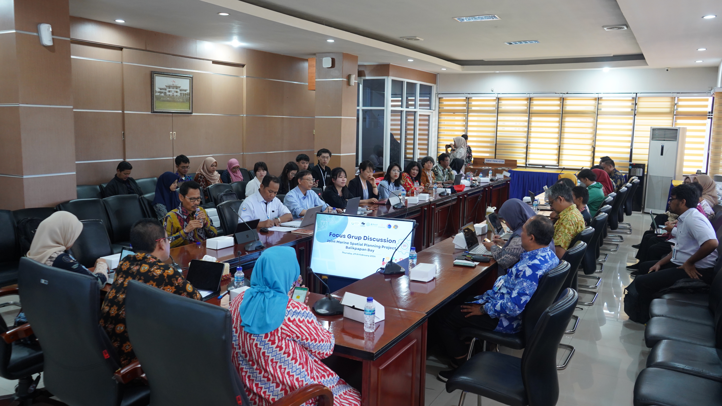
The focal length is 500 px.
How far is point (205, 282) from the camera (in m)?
2.887
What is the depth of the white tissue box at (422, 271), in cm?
319.3
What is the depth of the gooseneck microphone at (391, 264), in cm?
331.6
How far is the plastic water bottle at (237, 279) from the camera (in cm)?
294.7
